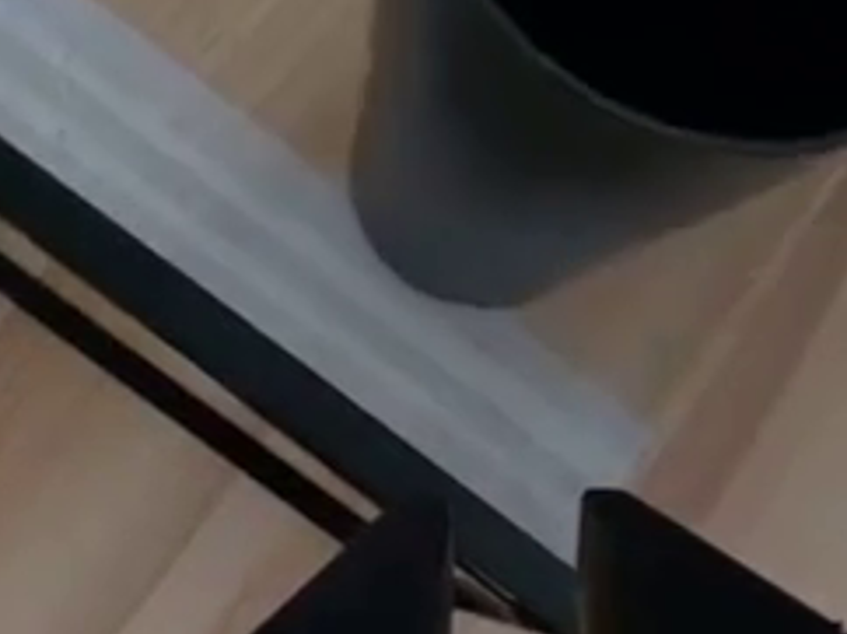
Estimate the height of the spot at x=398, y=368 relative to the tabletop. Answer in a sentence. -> Its height is 0.147 meters.
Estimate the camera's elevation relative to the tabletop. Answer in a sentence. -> It's 0.389 meters up.
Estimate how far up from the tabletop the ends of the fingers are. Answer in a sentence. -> The tips are 0.281 meters up.
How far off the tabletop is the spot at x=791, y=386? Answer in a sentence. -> Its height is 0.000 meters.
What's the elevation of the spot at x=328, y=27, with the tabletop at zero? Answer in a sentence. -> Its height is 0.150 meters.
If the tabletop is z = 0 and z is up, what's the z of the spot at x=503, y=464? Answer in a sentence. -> Its height is 0.149 meters.
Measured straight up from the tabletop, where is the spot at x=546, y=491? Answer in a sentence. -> It's 0.149 meters up.
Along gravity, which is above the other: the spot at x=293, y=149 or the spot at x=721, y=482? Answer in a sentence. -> It's the spot at x=293, y=149.
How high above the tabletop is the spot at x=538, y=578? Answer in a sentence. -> It's 0.180 meters up.
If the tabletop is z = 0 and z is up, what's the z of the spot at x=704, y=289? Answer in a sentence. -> It's 0.149 meters up.
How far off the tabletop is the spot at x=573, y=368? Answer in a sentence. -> It's 0.149 meters up.
